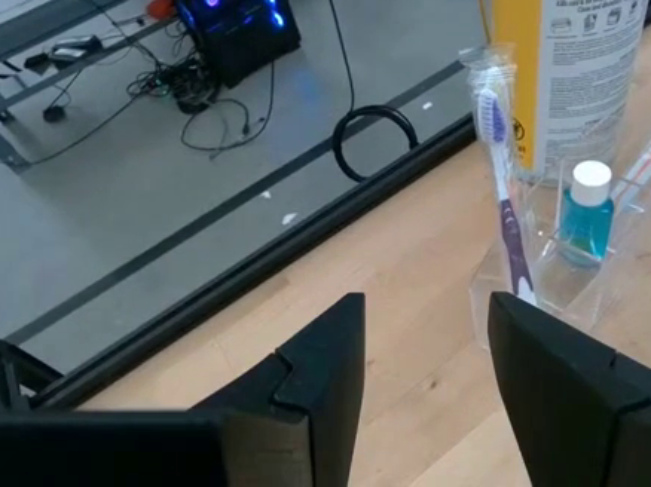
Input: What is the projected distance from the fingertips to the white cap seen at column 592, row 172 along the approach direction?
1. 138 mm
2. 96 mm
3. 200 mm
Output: 3. 200 mm
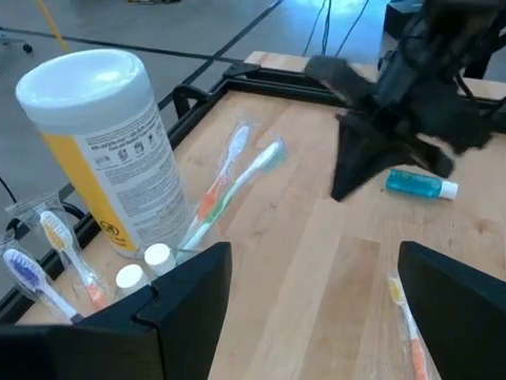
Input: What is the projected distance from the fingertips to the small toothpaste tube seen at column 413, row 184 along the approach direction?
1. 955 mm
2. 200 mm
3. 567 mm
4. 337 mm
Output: 4. 337 mm
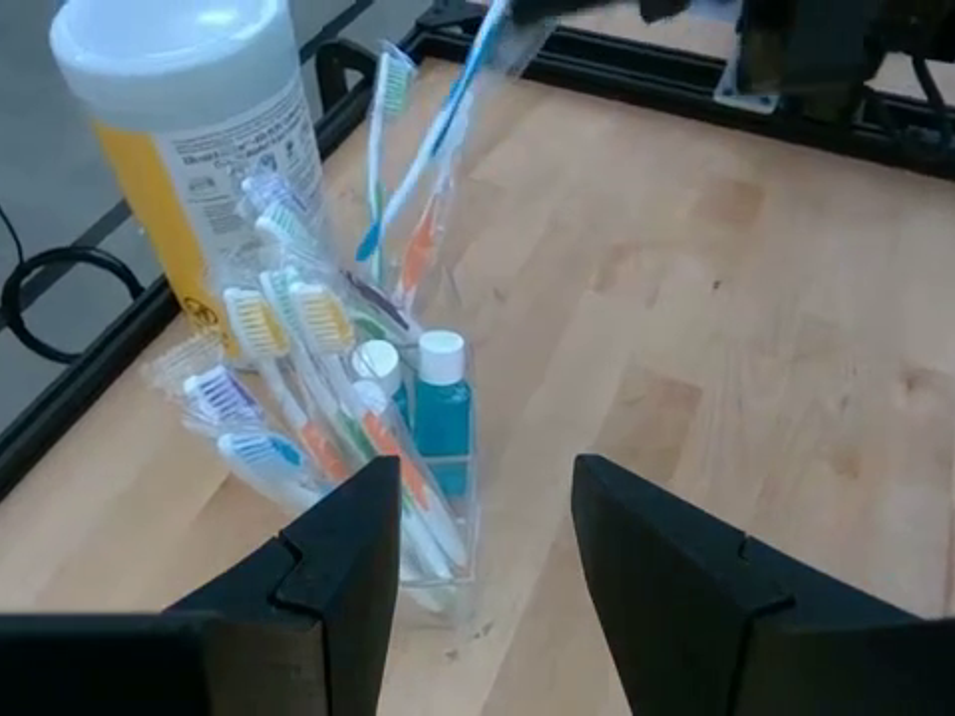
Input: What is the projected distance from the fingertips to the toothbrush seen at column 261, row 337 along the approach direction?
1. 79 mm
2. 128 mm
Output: 2. 128 mm
